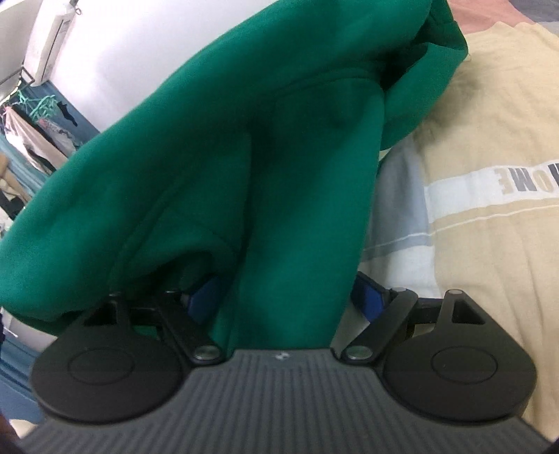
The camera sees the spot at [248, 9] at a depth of 112.1 cm.
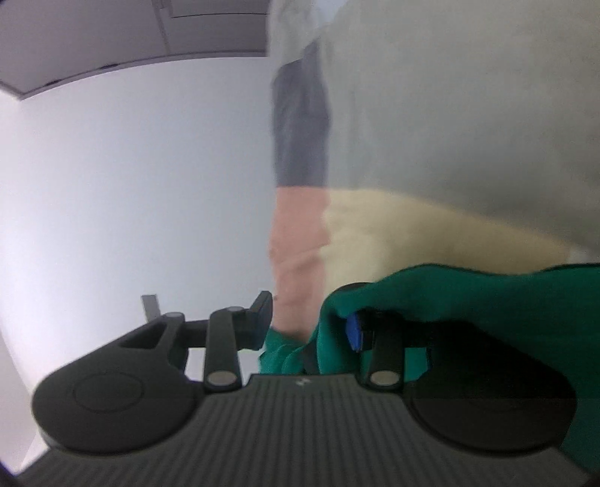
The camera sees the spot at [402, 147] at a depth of 14.6 cm.
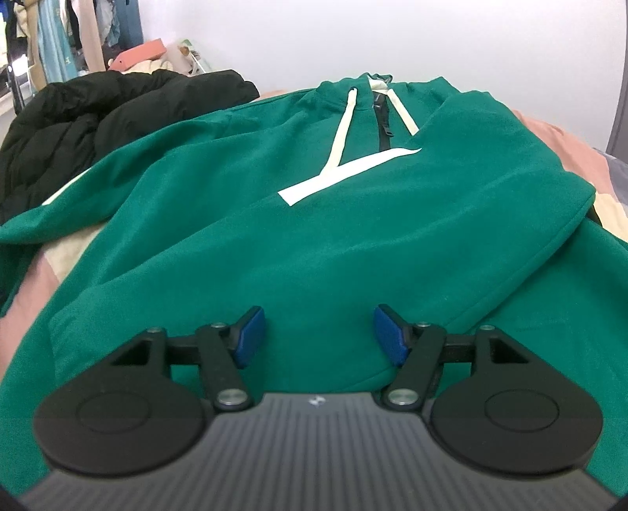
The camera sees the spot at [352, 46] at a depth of 123.0 cm.
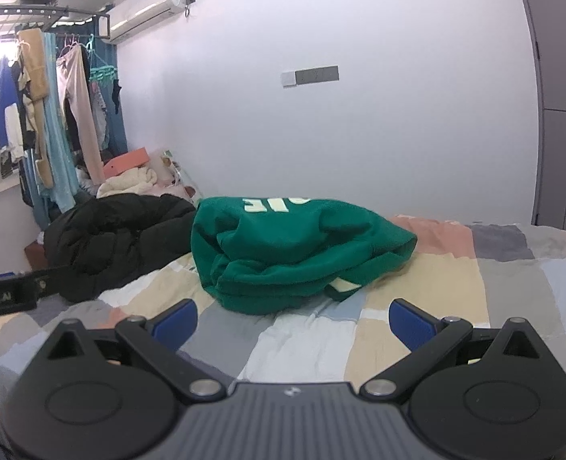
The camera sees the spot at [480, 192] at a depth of 164.0 cm.
